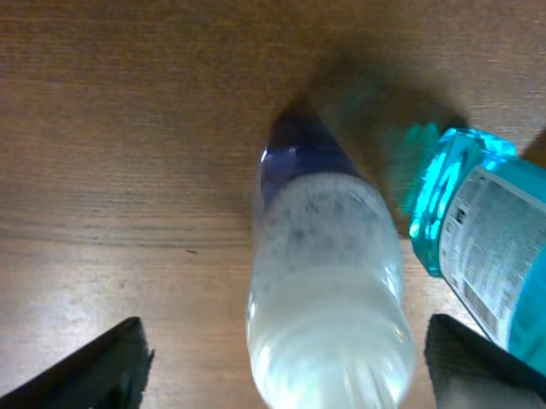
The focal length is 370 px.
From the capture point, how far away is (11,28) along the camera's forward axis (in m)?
0.171

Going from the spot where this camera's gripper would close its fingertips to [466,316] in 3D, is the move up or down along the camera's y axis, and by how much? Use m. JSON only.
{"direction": "down", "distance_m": 0.042}

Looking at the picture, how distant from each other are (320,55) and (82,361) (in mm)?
158

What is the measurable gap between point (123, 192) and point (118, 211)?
12 millimetres

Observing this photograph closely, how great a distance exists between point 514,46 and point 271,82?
4.79 inches

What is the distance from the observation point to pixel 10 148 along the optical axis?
193 mm

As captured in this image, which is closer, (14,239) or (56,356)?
(14,239)

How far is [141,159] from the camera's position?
196 millimetres

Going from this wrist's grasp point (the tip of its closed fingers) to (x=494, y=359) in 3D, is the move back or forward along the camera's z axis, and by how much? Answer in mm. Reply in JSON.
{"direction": "back", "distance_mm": 29}

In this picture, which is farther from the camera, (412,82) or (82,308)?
(82,308)

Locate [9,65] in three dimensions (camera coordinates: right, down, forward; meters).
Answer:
(-0.123, -0.065, 0.177)

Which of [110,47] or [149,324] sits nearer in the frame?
[110,47]

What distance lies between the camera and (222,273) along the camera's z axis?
0.225 m

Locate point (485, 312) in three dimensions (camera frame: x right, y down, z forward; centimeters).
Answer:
(8.0, 4.1, 13.4)

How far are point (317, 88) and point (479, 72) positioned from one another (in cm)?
8.2

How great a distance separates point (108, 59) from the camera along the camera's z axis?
0.579ft

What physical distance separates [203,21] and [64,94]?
7.7 cm

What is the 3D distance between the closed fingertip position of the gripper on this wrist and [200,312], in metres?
0.154

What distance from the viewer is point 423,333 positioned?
9.74 inches

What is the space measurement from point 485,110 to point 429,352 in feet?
0.483

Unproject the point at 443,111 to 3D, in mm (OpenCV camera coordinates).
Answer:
(89, -48, 188)

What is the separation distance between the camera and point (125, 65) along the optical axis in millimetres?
177

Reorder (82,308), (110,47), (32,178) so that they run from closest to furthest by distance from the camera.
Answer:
(110,47) → (32,178) → (82,308)

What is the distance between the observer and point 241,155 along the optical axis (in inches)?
7.70

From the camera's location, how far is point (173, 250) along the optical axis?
0.218m

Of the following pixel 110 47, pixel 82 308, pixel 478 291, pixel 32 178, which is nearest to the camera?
pixel 478 291

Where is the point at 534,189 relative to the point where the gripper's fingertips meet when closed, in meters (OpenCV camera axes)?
(0.091, -0.040, 0.033)
